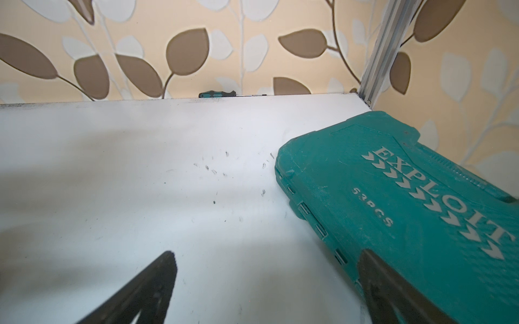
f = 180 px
Which way, and how far, should the hand shift sideways to be centered on the teal case at pixel column 381, row 196, in millimetres? Count right as positive. +108
How much higher or lower than the tool line is the screwdriver at pixel column 211, row 93, as seen by the wrist camera, in millimetres? Use signs: + is down. -24
Would the screwdriver at pixel column 211, row 93 remain out ahead of the end effector after it moves 600 mm forward? (yes/no) No
